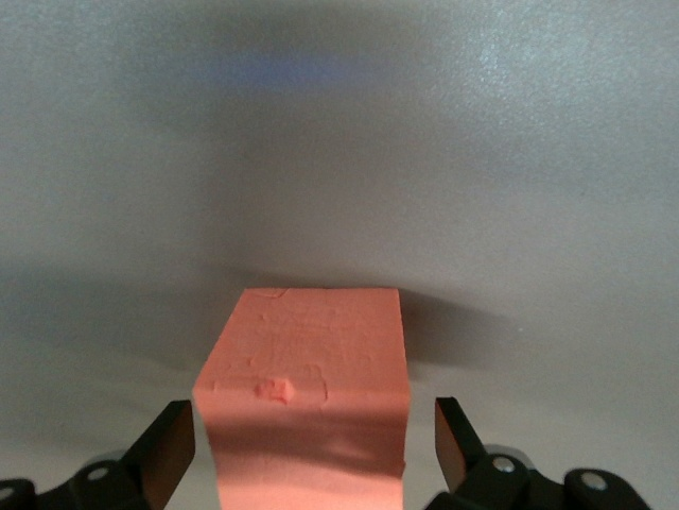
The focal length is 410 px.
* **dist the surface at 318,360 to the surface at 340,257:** 4.8 cm
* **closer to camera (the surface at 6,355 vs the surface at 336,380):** the surface at 336,380
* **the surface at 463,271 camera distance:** 15.9 cm
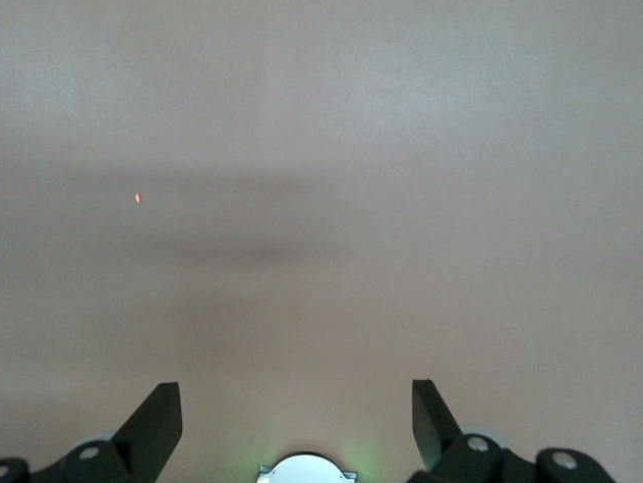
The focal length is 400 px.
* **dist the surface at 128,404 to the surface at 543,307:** 74.5 cm
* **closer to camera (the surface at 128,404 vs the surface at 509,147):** the surface at 509,147
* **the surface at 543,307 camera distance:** 63.0 cm
